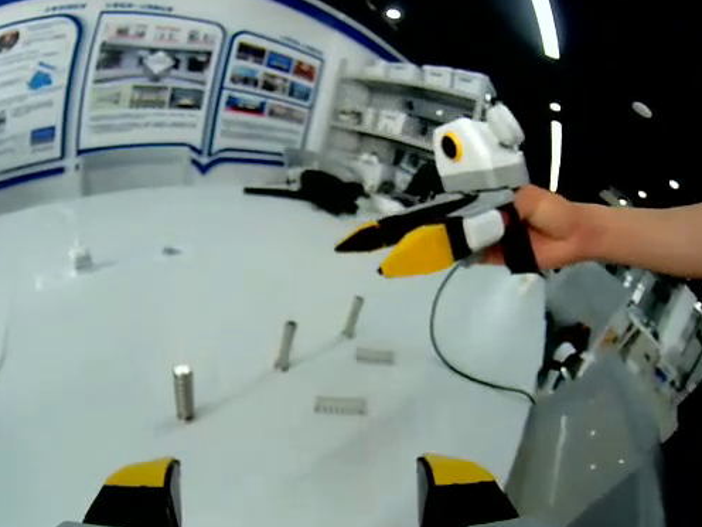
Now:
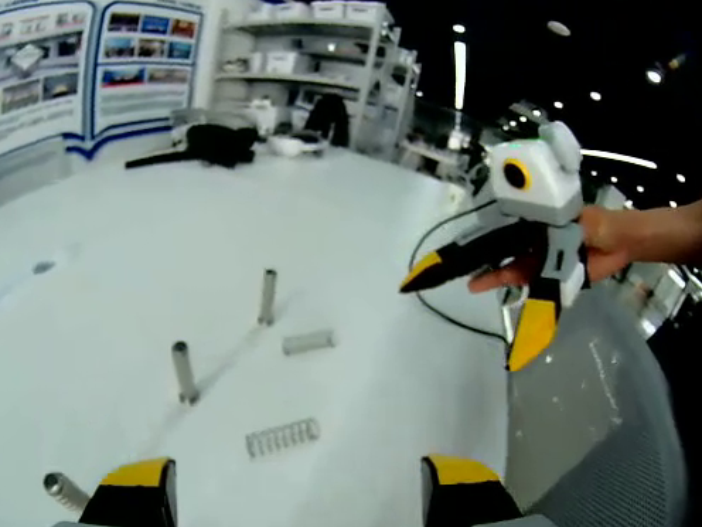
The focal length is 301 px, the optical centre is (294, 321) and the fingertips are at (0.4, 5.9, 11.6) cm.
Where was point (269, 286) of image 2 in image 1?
[356, 309]
